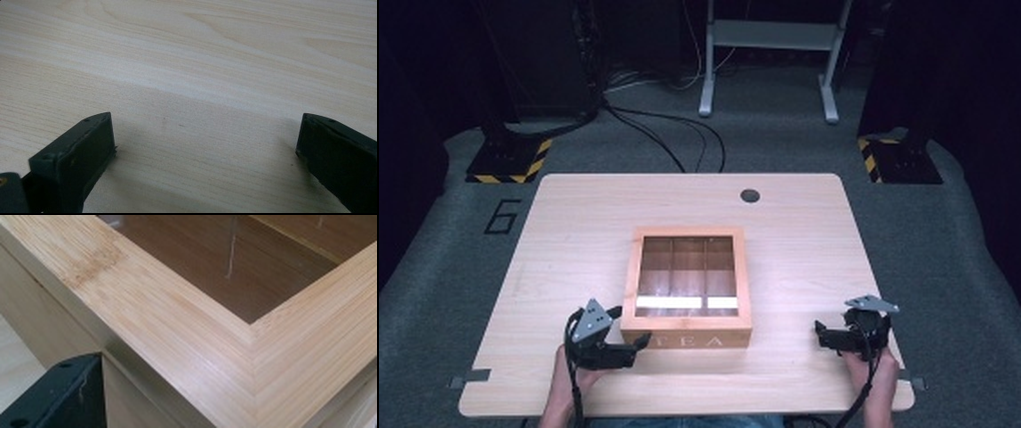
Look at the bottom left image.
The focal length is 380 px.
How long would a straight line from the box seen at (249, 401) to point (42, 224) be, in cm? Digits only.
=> 7.5
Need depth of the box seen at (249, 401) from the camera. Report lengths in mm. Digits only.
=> 63
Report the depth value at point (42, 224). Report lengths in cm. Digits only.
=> 10.4
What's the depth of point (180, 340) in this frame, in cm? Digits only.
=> 7.3
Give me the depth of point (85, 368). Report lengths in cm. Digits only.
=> 7.9
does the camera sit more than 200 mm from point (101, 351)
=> nope
